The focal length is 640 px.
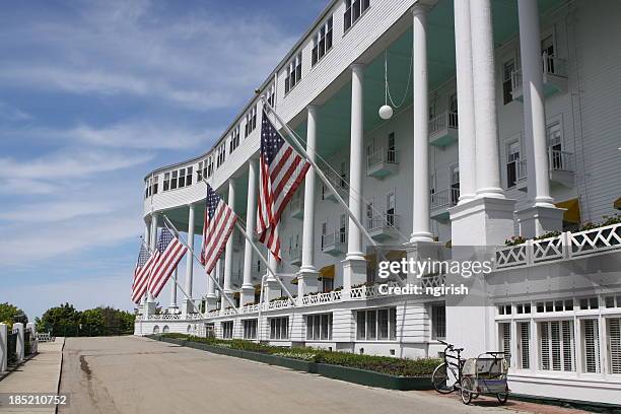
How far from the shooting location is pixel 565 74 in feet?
84.4

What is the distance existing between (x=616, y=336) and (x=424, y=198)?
12.0m

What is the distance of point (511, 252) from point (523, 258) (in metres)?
0.32

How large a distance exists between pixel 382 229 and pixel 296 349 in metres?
11.6

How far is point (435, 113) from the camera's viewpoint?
34.8 meters

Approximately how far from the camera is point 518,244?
56.3 ft

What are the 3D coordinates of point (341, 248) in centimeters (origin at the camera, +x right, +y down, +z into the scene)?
(210, 279, 4356)

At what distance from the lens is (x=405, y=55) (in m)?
31.7

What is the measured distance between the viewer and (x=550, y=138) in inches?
1038

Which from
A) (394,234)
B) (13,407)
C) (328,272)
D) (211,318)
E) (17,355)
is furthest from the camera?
(211,318)

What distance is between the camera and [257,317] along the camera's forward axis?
145 feet

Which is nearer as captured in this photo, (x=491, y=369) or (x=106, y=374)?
(x=491, y=369)

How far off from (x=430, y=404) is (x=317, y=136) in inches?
1228

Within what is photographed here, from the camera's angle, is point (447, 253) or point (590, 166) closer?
point (590, 166)

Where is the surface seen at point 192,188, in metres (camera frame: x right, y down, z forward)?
(-13.19, -2.10, 71.50)

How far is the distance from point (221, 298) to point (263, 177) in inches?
1371

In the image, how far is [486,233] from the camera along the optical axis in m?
18.2

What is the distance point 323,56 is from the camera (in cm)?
3691

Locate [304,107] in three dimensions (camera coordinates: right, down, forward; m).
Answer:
(-0.34, -6.10, 39.09)

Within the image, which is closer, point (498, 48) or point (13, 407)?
point (13, 407)

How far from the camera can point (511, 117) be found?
95.1 ft

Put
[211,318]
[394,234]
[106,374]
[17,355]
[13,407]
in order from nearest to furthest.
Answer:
[13,407], [106,374], [17,355], [394,234], [211,318]

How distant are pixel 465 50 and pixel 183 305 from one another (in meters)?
57.0
